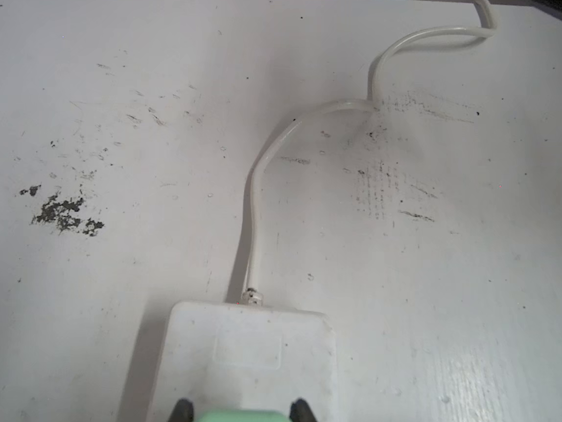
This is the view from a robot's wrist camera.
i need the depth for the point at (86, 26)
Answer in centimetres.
30.9 centimetres
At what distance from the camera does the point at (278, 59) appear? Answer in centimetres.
30.3 centimetres
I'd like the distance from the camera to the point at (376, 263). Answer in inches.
8.1 inches
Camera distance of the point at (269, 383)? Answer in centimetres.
13.5 centimetres
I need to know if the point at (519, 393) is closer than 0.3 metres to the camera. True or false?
true
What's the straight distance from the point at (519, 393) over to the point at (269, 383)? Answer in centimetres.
12.9 centimetres
